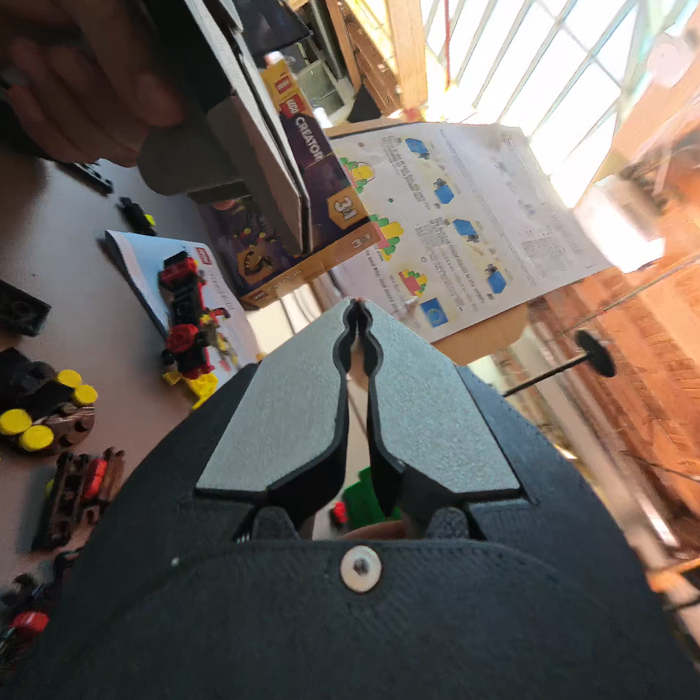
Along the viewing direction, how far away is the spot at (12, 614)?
Roughly 9.9 cm.
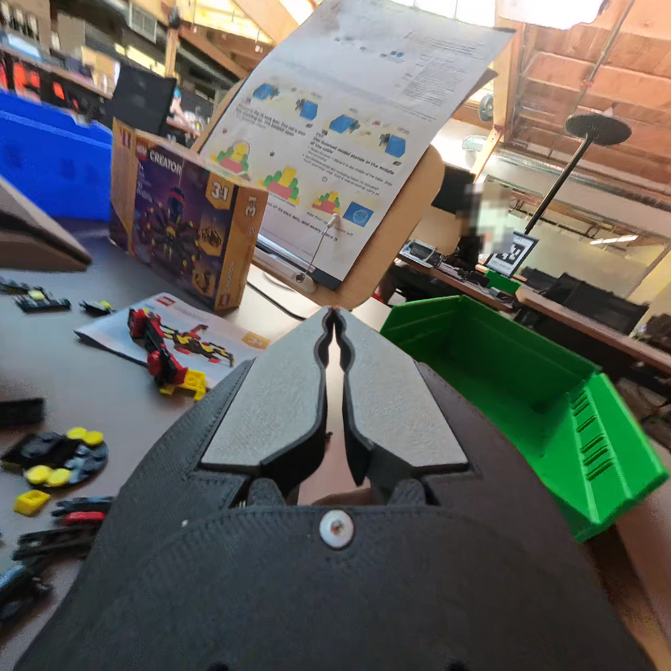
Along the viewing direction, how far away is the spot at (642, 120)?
Roughly 401.8 cm.
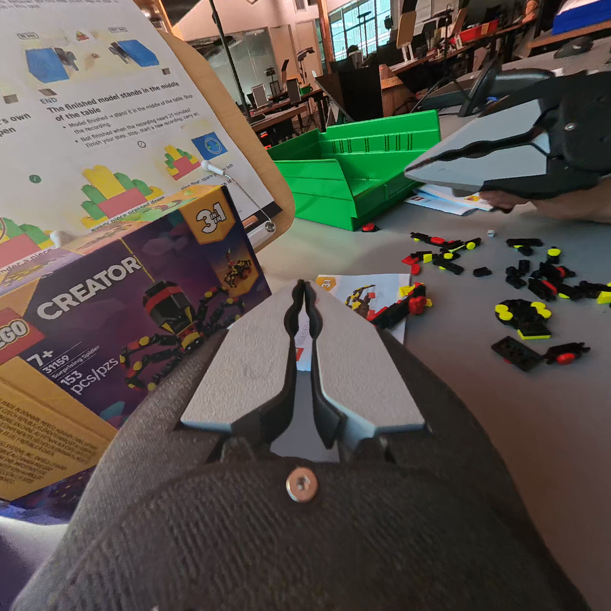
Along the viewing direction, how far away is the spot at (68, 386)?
Roughly 13.9 cm.
